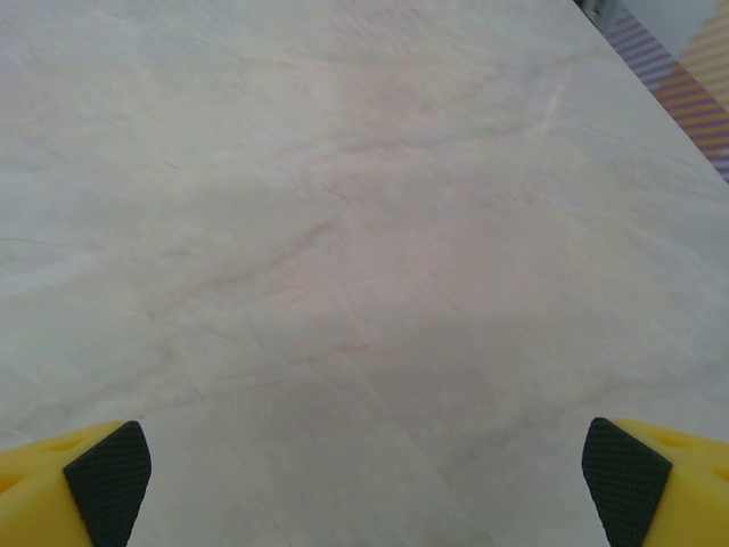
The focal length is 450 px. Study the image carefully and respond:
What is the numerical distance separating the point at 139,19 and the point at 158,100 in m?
0.101

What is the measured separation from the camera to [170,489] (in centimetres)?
15.5

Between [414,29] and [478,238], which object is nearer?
[478,238]

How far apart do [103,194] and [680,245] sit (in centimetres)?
30.2

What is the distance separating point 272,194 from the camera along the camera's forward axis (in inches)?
9.30

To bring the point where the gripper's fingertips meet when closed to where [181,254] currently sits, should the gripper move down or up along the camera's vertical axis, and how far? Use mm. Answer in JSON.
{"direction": "up", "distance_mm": 45}

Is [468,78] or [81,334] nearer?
[81,334]

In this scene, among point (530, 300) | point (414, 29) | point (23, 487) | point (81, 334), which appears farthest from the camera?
point (414, 29)

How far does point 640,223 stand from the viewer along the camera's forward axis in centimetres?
23.9

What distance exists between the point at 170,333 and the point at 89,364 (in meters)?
0.032

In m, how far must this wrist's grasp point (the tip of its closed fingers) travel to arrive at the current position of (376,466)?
0.079

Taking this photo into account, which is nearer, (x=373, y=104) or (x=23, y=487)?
(x=23, y=487)

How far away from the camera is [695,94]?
13.19 inches

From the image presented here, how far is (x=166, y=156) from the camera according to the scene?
24.7 cm

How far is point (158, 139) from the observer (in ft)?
0.834

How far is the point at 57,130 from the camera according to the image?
0.831 ft

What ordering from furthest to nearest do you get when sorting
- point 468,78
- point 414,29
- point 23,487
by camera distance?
point 414,29 > point 468,78 > point 23,487

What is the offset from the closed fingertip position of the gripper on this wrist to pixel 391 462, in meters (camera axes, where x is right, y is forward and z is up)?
(0.010, 0.072, -0.034)

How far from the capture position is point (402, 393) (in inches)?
7.07

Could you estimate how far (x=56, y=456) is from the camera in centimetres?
7.5

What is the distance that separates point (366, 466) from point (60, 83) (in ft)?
0.955

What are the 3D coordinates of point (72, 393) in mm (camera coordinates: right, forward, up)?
(-111, 172, -46)

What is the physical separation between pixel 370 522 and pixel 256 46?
0.303m

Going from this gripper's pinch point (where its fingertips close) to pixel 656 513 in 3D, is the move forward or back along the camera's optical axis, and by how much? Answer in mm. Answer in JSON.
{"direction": "back", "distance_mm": 21}

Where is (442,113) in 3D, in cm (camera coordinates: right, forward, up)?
(5.3, 28.3, 10.2)

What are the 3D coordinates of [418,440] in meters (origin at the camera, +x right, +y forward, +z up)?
(0.023, 0.170, -0.063)

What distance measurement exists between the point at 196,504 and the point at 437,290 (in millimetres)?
130
